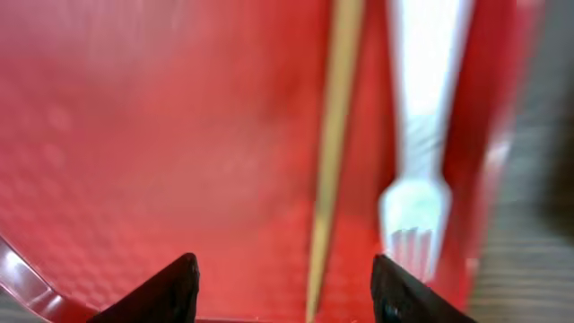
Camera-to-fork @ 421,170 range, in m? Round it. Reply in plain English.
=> It's about 0.11 meters away.
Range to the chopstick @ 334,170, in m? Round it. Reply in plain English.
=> 0.13 meters from the camera.
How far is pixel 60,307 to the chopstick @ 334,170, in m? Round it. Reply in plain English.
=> 0.26 meters
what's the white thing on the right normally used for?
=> picking up and eating food
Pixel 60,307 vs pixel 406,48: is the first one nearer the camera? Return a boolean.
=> False
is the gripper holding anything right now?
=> no, nothing between the fingers
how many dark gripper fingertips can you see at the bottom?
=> there are two dark fingertips.
